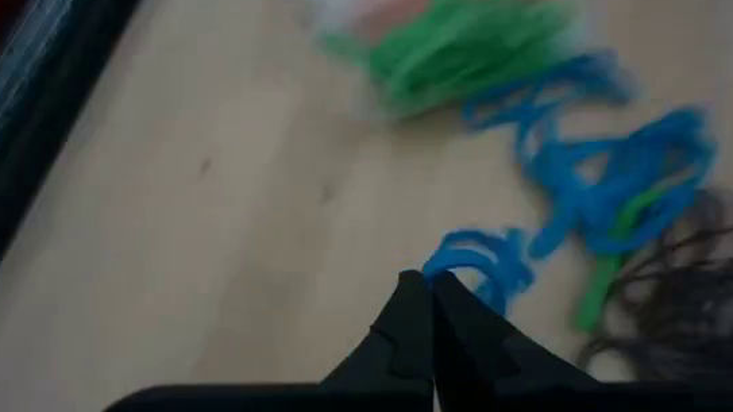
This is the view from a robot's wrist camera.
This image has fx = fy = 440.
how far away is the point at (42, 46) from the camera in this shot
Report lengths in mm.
Maybe 261 mm.
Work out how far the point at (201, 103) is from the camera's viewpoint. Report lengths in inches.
Its depth is about 9.9 in.
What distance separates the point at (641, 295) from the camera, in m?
The camera is 0.185 m from the point at (641, 295).
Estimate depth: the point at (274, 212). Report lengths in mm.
It's roughly 226 mm from the lens.
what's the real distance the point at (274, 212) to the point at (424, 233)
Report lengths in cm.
Estimated: 7.7 cm.
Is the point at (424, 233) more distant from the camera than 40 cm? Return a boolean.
false
